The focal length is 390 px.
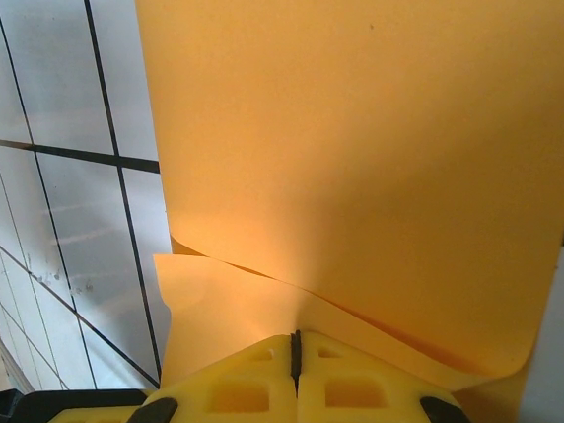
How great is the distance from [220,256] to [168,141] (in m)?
0.036

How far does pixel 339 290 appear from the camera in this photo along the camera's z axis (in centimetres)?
8.2

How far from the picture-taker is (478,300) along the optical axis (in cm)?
6.2

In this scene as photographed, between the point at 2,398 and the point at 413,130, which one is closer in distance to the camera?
the point at 413,130

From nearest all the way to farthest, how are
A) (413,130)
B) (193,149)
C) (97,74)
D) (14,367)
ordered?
(413,130), (193,149), (97,74), (14,367)

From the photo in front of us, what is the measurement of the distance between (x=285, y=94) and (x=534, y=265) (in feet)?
0.173

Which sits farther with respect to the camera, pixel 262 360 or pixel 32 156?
pixel 32 156

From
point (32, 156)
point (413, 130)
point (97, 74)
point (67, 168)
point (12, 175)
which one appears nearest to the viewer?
point (413, 130)

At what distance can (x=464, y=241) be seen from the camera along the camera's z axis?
0.061 metres

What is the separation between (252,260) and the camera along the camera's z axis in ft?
0.325

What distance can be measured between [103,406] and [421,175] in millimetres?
127

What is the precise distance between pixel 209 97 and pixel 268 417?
0.070m

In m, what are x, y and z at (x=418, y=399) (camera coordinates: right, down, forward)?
(0.022, 0.030, 0.062)

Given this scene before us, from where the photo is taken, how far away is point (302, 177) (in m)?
0.081

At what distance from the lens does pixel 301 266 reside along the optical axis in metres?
0.088

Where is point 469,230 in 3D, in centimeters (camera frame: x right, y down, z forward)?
(2.9, 0.3, 6.0)

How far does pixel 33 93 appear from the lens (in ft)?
0.601

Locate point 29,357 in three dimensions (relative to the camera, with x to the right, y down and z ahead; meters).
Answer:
(-0.277, 0.160, 0.427)

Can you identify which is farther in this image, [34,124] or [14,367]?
[14,367]

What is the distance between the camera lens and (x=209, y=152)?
9.9 centimetres

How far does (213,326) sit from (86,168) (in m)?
0.091

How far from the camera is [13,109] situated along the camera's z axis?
0.214 meters
